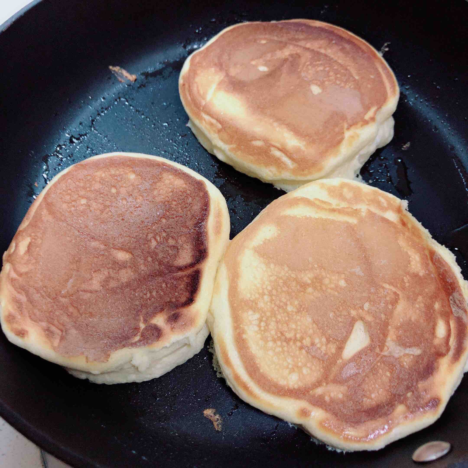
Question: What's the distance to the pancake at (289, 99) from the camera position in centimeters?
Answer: 29.2 centimeters

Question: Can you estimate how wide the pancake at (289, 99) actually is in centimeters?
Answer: 10.3 centimeters

